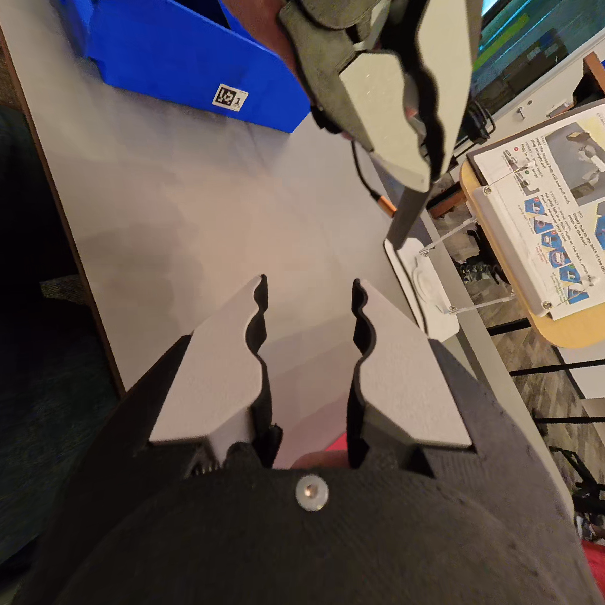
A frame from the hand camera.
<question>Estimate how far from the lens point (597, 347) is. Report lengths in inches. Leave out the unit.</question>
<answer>133.2</answer>
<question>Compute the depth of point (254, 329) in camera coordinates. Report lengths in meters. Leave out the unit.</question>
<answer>0.101</answer>
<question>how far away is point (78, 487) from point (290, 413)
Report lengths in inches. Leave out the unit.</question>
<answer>9.5</answer>
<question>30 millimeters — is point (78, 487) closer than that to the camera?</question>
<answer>nope</answer>
